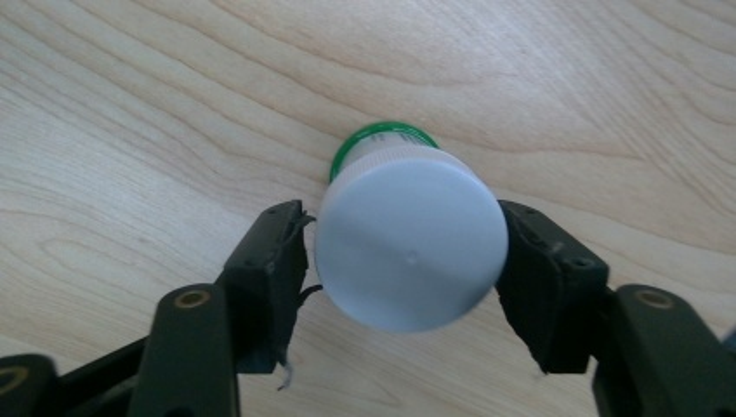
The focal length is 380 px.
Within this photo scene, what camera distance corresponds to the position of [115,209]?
12.7 cm

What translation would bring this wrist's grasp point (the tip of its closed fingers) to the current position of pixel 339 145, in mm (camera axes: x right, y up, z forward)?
(-18, 27, 10)

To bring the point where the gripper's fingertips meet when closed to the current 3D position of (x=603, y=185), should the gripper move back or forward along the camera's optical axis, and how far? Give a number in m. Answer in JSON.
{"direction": "forward", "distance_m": 0.019}

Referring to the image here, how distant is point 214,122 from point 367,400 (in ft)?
0.42

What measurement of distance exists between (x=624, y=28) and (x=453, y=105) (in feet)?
0.18

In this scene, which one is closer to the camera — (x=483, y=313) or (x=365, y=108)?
(x=365, y=108)

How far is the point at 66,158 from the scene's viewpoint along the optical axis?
12.1 cm

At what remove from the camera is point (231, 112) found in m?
0.12

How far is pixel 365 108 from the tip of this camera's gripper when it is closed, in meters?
0.04

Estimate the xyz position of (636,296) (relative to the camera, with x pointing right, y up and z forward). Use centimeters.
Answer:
(4.8, -1.6, 6.6)

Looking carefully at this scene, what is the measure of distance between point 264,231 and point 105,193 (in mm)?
80

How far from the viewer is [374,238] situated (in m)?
0.07

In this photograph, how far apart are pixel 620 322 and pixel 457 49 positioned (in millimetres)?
86

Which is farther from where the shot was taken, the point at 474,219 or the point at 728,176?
the point at 728,176

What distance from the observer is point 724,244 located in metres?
0.14

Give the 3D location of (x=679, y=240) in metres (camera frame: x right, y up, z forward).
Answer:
(0.117, -0.012, 0.141)

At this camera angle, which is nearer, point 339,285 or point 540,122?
point 339,285

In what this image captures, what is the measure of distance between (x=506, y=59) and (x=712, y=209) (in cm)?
9.7

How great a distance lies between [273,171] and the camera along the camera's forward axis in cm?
12.5

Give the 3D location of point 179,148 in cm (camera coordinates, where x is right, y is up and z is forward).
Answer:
(-6.0, 1.9, 12.1)

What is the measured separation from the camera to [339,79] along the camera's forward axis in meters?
0.12

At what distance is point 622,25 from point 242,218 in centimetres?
13.5

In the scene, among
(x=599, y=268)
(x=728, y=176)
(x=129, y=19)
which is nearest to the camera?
(x=599, y=268)

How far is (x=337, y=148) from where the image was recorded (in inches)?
4.85

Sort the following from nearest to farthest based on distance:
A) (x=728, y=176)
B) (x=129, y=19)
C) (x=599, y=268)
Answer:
(x=599, y=268), (x=129, y=19), (x=728, y=176)

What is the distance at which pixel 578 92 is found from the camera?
12.0 cm

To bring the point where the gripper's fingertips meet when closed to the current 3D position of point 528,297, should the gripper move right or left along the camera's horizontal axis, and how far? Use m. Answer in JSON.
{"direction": "right", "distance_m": 0.025}
